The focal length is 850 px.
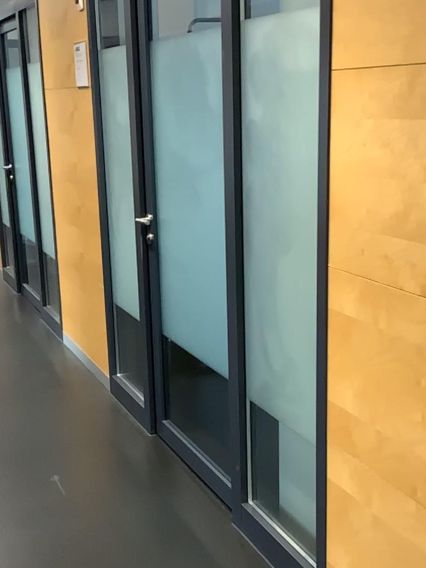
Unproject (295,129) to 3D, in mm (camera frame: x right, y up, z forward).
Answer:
(273, 510, 2831)

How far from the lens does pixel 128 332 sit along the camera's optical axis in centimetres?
388

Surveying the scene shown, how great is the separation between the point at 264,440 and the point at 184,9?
2653mm

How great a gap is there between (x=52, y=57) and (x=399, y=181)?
10.1ft

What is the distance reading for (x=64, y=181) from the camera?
15.3 feet

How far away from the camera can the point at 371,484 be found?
2202 mm

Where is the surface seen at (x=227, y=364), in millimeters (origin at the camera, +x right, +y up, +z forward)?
(54, -291, 3047)

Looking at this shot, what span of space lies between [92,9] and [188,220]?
1.13 meters

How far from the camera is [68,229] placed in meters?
4.73

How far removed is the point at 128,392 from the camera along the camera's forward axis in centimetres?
397

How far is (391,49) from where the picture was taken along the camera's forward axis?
6.30 ft

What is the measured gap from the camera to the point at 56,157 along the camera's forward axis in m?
4.70

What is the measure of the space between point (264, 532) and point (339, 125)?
4.75 feet

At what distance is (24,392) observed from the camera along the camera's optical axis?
4378 millimetres

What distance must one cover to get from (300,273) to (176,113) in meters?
2.32

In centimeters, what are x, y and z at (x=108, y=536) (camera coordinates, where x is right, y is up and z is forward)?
(-37, -90, 297)

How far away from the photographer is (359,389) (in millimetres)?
2203
